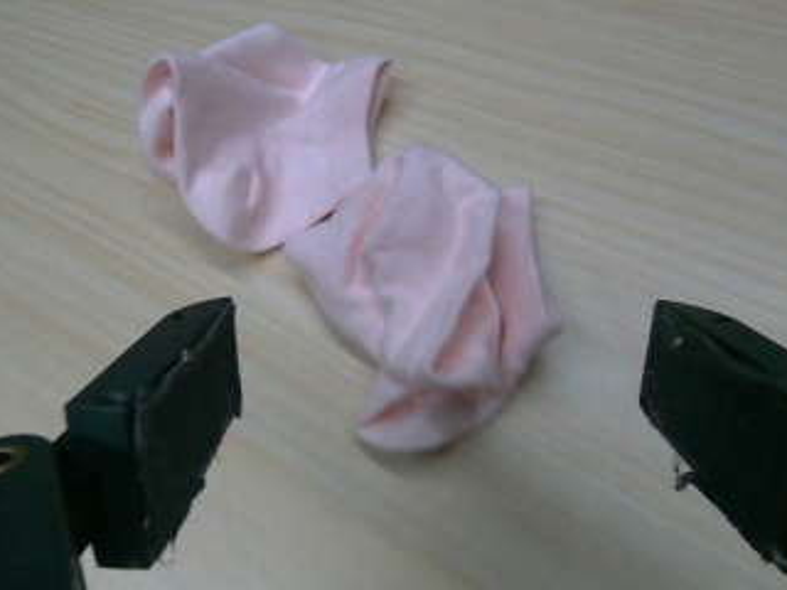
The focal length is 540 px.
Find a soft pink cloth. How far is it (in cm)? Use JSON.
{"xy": [257, 114], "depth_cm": 21.0}
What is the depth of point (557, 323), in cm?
16.7
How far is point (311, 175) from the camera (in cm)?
20.5
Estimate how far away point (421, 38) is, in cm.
23.3
